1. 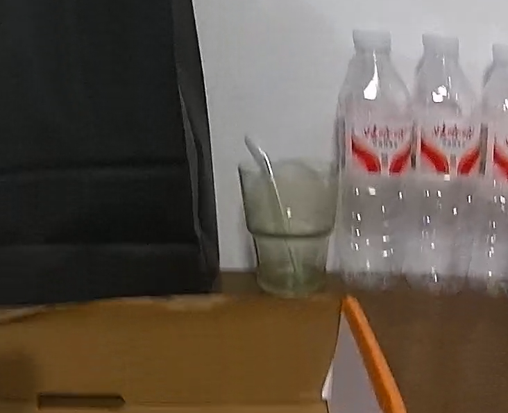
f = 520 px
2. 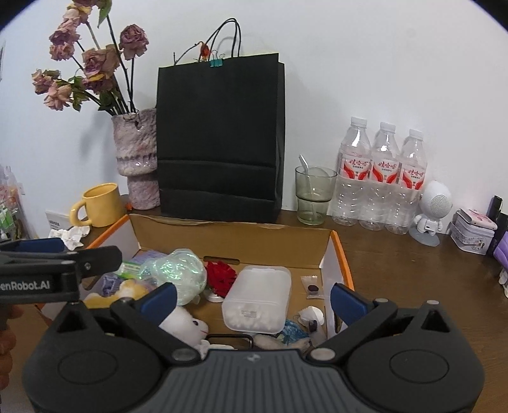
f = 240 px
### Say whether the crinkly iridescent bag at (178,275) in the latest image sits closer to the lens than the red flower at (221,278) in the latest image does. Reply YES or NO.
YES

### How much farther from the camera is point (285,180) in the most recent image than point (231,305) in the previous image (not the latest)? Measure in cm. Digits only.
24

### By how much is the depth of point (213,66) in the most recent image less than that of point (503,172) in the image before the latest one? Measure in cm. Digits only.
6

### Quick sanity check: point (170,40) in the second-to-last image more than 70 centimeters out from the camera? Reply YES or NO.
NO

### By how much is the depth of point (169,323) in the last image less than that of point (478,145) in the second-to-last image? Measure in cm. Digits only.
21

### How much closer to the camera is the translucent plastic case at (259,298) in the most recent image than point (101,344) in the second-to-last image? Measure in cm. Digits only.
5

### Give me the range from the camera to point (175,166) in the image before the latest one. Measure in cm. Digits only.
37

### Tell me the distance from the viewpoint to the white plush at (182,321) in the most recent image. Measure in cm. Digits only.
21

